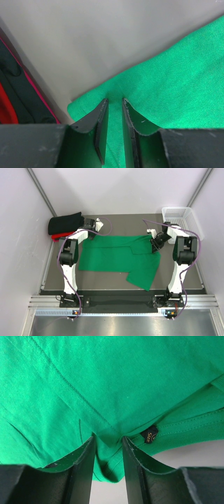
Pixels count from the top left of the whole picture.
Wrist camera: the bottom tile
Is the gripper more to the left than the black size tag at column 150, row 435 is?
(a) No
(b) Yes
-> b
